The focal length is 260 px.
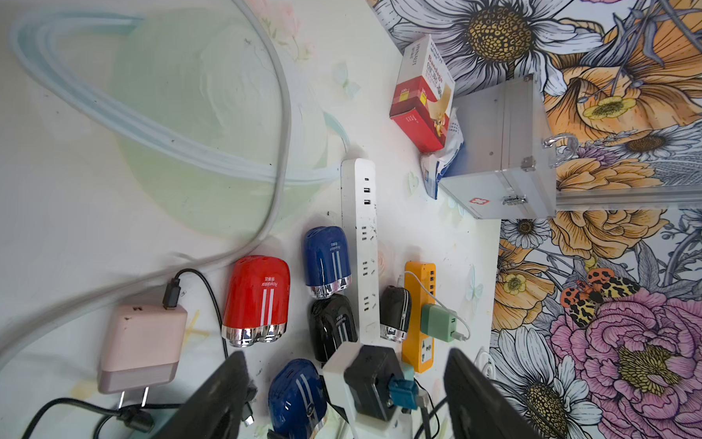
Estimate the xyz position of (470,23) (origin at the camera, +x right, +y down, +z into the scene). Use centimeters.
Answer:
(18.0, -27.6, 39.7)

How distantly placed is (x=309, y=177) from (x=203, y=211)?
0.377ft

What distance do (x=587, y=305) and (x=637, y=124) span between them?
42.1 cm

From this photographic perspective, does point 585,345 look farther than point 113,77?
Yes

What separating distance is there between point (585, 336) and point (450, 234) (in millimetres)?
456

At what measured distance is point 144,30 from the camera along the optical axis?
190 millimetres

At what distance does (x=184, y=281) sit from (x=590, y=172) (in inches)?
33.47

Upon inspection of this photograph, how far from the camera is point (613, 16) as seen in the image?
34.6 centimetres

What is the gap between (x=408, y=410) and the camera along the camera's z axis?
0.728ft

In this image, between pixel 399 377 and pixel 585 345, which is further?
pixel 585 345

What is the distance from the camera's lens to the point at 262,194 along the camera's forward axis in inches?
10.06

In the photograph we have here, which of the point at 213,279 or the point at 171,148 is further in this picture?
the point at 213,279

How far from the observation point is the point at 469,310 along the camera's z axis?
2.076 ft

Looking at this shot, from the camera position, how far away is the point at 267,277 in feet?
0.743

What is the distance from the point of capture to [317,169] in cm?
30.4

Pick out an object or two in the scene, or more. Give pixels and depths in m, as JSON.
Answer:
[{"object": "white power strip", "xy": [361, 233], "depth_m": 0.325}, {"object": "orange strip", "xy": [419, 316], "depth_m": 0.413}, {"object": "red shaver", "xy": [255, 298], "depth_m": 0.218}]

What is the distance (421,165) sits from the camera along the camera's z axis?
0.464 m

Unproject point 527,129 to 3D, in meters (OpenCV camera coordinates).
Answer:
(0.274, -0.132, 0.413)
